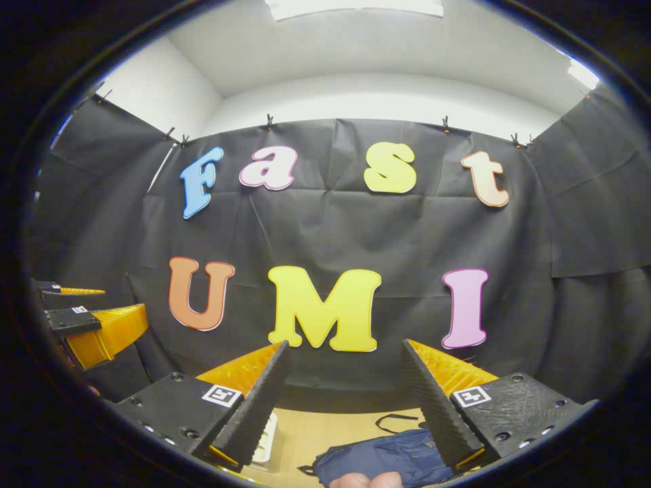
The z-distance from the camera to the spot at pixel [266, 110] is 1069 mm.
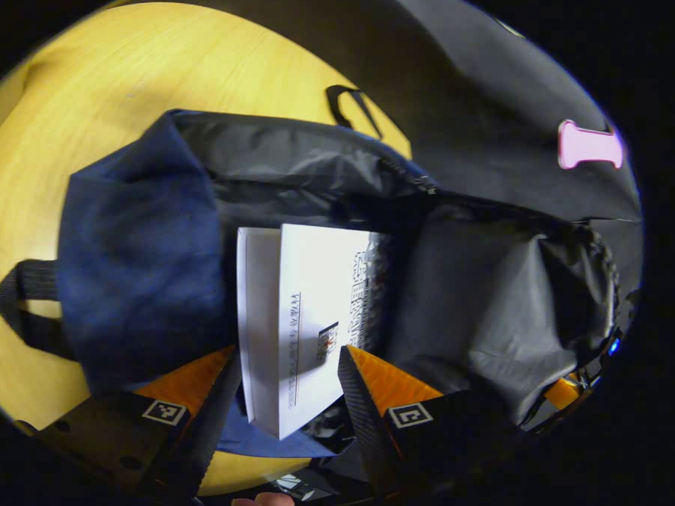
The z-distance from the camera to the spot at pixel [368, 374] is 102 mm.
